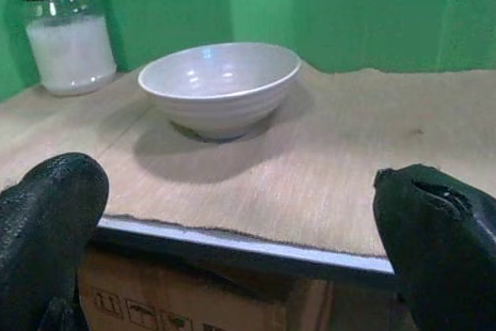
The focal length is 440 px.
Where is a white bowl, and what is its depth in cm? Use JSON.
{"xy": [220, 84], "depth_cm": 46.8}
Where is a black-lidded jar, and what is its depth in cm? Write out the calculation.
Position in the image: (69, 29)
Edge pixels: (30, 39), (106, 22)
Span in pixels = √((106 - 30)² + (39 - 22)²) = 78 px
True span ≈ 9.9 cm
Depth = focal length · true span / span in pixels = 440 · 9.9 / 78 = 55.8 cm
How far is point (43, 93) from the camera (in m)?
0.591
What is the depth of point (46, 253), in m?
0.072
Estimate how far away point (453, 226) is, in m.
0.071
